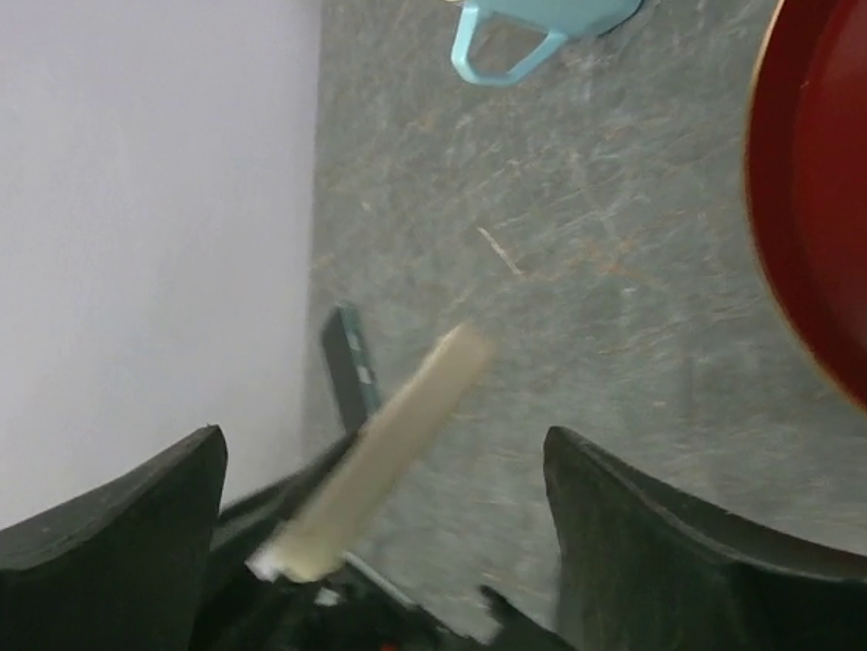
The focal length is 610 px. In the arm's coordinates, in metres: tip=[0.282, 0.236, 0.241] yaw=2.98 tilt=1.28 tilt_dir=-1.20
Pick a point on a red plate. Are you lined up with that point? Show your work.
Red plate: at (818, 122)
Spot straight below the gripper: (384, 440)
Offset right in the image ≈ 0.009 m
Offset up in the image ≈ 0.135 m
Image right, in the arm's axes = (cos(yaw), sin(yaw)) = (cos(2.98), sin(2.98)) = (-0.987, 0.161)
Image up, in the arm's axes = (-sin(yaw), cos(yaw)) = (-0.161, -0.987)
Move = offset right × image right + offset up × image up = 0.009 × (-0.987, 0.161) + 0.135 × (-0.161, -0.987) = (-0.031, -0.132) m
Target = tip + move = (0.282, 0.236) + (-0.031, -0.132) = (0.251, 0.104) m
Distance to move = √((-0.031)² + (-0.132)²) = 0.136 m
Lined up (within 0.02 m)? 0.136 ≥ 0.02, so no
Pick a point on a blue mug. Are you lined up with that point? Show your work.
Blue mug: at (565, 11)
Spot straight below the gripper: (384, 440)
Offset right in the image ≈ -0.088 m (measured parallel to the ground, though from here the point appears right of the landing spot)
Offset up in the image ≈ 0.232 m
Image right, in the arm's axes = (cos(yaw), sin(yaw)) = (cos(2.98), sin(2.98)) = (-0.987, 0.161)
Image up, in the arm's axes = (-sin(yaw), cos(yaw)) = (-0.161, -0.987)
Move = offset right × image right + offset up × image up = -0.088 × (-0.987, 0.161) + 0.232 × (-0.161, -0.987) = (0.050, -0.243) m
Target = tip + move = (0.282, 0.236) + (0.050, -0.243) = (0.332, -0.007) m
Distance to move = √(0.050² + (-0.243)²) = 0.248 m
Lined up (within 0.02 m)? 0.248 ≥ 0.02, so no
